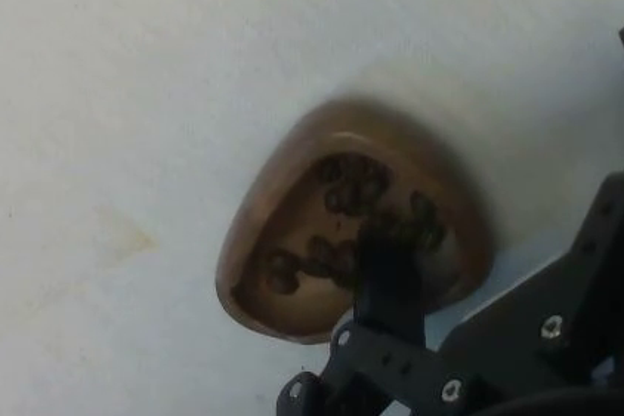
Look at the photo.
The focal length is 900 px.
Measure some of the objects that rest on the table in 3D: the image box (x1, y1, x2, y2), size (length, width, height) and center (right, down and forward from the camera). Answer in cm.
- brown bowl: [216, 99, 494, 343]; [9.0, 7.5, 2.6]; [1.3, 1.4, 28.6] cm

